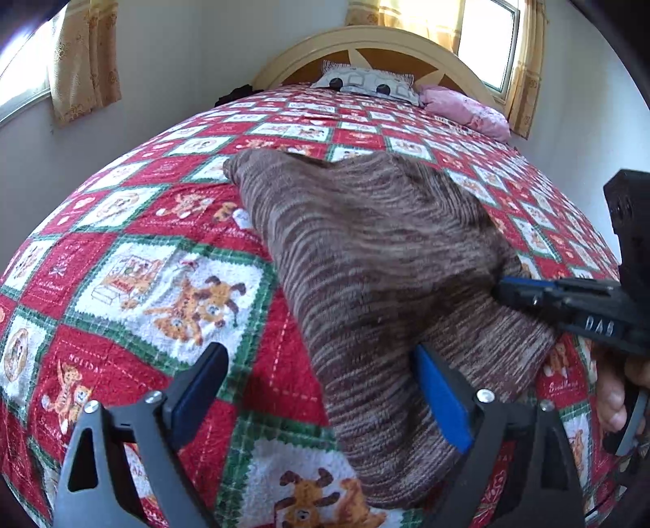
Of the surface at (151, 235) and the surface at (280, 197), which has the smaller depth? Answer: Looks like the surface at (280, 197).
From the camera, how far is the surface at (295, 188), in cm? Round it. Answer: I'd say 13 centimeters.
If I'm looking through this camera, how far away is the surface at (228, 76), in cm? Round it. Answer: Somewhere near 133 centimeters.
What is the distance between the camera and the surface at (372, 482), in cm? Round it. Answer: Roughly 7 centimeters from the viewpoint.
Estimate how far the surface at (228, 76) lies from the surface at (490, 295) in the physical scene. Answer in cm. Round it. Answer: Somewhere around 208 centimeters.
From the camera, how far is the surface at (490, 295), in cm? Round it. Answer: The camera is 14 centimeters from the surface at (490, 295).
